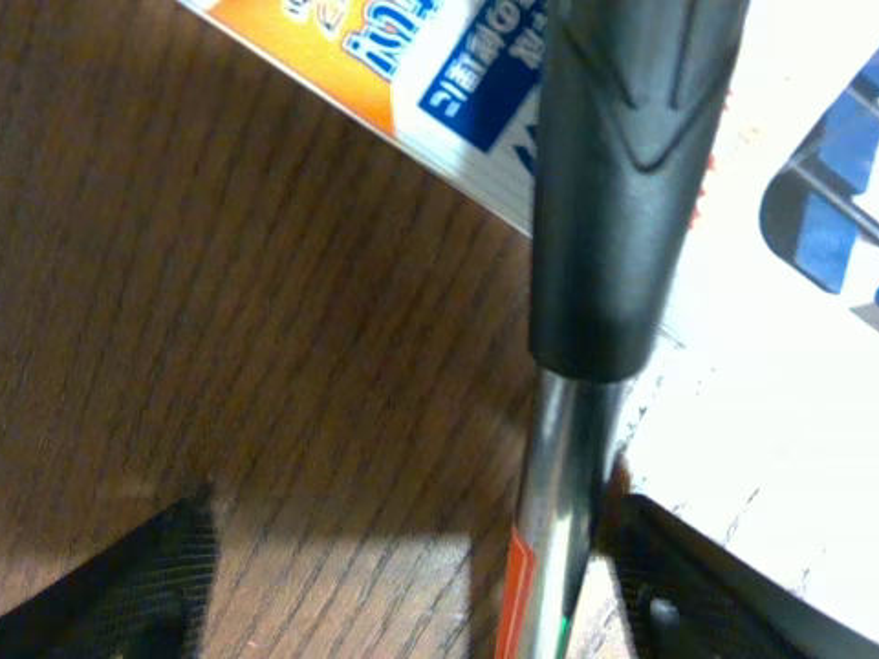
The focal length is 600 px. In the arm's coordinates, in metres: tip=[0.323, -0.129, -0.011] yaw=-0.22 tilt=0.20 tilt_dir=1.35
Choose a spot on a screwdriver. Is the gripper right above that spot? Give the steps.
Screwdriver: pixel (641, 54)
Going straight down, the gripper lands at: (409, 532)
Offset right in the picture ≈ 0.018 m
Offset up in the picture ≈ 0.067 m
Picture right, in the arm's axes = (cos(yaw), sin(yaw)) = (cos(-0.22), sin(-0.22)) = (0.976, -0.218)
Picture up, in the arm's axes = (-sin(yaw), cos(yaw)) = (0.218, 0.976)
Move = offset right × picture right + offset up × picture up = 0.018 × (0.976, -0.218) + 0.067 × (0.218, 0.976) = (0.032, 0.061) m
Goal = tip + move = (0.323, -0.129) + (0.032, 0.061) = (0.355, -0.068) m
Distance to move = √(0.032² + 0.061²) = 0.069 m
Lined up (within 0.02 m)? 0.069 ≥ 0.02, so no
